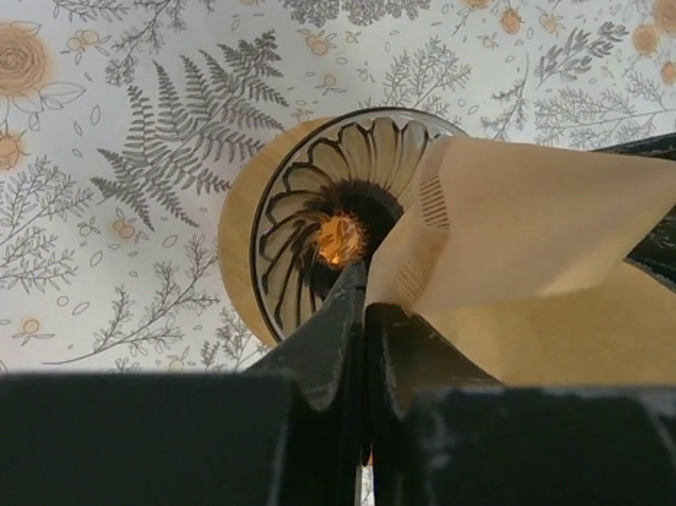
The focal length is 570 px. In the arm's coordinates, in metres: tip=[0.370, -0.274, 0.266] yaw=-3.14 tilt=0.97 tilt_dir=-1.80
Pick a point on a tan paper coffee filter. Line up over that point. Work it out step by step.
Tan paper coffee filter: pixel (508, 247)
Spot straight below the gripper: (367, 277)
Error right in the picture ~ 0.021 m
Error up in the picture ~ 0.009 m
Picture right, in the arm's axes = (cos(yaw), sin(yaw)) = (cos(-3.14), sin(-3.14)) = (-1.000, -0.002)
Picture up, in the arm's axes = (-sin(yaw), cos(yaw)) = (0.002, -1.000)
Move = error right * picture right + error up * picture up = 0.021 * (-1.000, -0.002) + 0.009 * (0.002, -1.000) = (-0.021, -0.009) m
Goal = tip + move = (0.370, -0.274) + (-0.021, -0.009) = (0.349, -0.283) m
Distance to move = sqrt((-0.021)**2 + (-0.009)**2) = 0.023 m
Lined up to begin with (within 0.02 m)? 0.023 >= 0.02, so no
